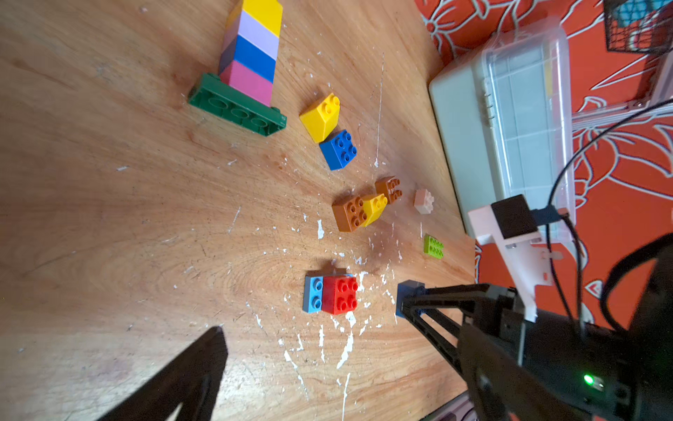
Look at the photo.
tcp to the dark green plate at pixel (238,109) along the approach axis, how far
I need it in m. Answer in JSON.
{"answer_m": 0.125}
How far is the dark green plate at pixel (238,109) displaced vertically from the end effector's aim, in the end effector frame? I need it in m. Answer in JSON. Use signs: + is up.
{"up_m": 0.067}
Does the dark green plate at pixel (238,109) lie on the left-hand or right-hand side of the gripper? Answer in JSON.
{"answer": "left"}
